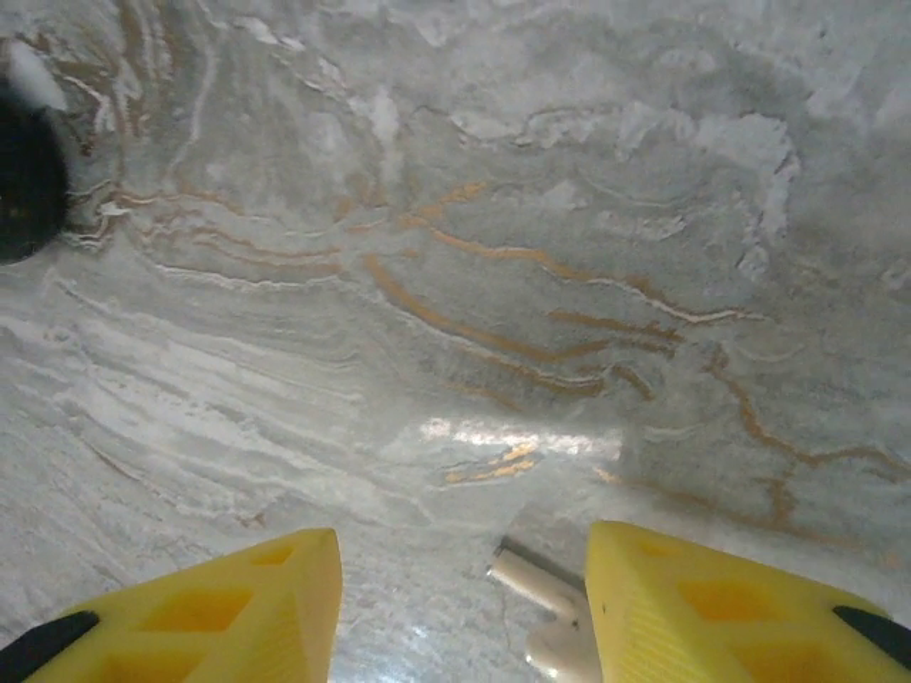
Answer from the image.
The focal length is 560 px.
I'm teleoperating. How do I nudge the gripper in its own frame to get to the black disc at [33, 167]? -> left 107 mm, then up 52 mm, then forward 73 mm
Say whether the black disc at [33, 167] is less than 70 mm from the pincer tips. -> no
